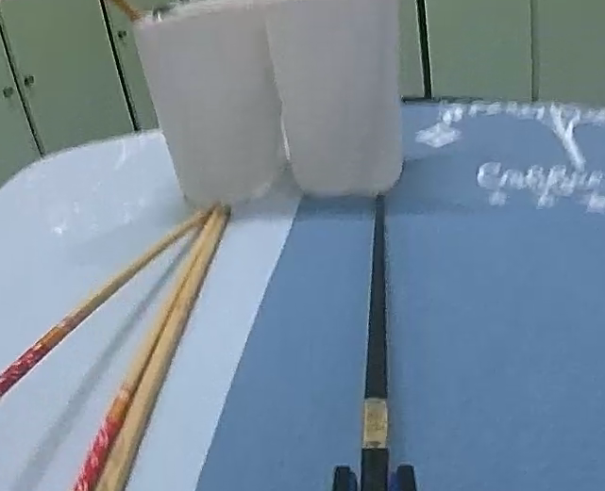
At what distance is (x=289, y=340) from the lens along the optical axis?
0.233 m

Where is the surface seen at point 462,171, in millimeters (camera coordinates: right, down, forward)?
(96, -47, 343)

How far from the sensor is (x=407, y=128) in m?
0.412

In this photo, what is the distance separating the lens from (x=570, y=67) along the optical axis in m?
1.644

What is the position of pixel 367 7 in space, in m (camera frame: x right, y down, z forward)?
(0.030, -0.124, 0.279)

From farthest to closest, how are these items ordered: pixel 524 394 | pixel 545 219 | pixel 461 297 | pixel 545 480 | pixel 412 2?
1. pixel 412 2
2. pixel 545 219
3. pixel 461 297
4. pixel 524 394
5. pixel 545 480

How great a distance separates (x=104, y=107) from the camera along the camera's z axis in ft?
6.086

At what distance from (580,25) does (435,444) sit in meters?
1.773

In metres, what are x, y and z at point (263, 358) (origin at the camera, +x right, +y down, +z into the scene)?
(-0.016, 0.045, 0.227)

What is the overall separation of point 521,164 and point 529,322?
0.155m

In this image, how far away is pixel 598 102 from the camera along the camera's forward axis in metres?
1.655

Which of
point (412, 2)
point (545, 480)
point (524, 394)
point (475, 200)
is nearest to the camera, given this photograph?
point (545, 480)

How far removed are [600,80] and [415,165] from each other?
1.600 metres

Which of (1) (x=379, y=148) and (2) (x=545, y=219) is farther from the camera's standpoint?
(1) (x=379, y=148)

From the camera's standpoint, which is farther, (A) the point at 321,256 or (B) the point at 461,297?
(A) the point at 321,256

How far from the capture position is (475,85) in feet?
6.031

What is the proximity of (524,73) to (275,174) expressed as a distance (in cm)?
163.9

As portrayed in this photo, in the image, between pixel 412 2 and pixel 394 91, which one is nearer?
pixel 394 91

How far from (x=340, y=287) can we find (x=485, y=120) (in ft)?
0.734

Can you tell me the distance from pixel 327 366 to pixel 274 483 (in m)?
0.056

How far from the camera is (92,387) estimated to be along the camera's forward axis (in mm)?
230

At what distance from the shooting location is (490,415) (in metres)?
0.180

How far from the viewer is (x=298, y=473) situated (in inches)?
6.89
